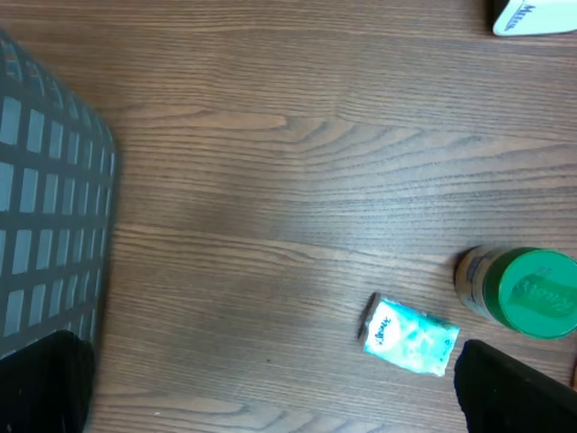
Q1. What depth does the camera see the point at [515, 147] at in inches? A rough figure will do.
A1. Its depth is about 15in.

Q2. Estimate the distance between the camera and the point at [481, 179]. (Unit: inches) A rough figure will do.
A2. 15in or so.

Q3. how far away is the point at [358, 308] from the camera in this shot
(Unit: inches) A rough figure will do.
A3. Looks like 15in.

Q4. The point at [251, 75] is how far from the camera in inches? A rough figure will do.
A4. Somewhere near 15in.

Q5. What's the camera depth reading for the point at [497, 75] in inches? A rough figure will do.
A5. Maybe 15in.

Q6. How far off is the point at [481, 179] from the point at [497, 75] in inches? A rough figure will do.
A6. 4in

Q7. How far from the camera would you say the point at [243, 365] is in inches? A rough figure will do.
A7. 15in from the camera.

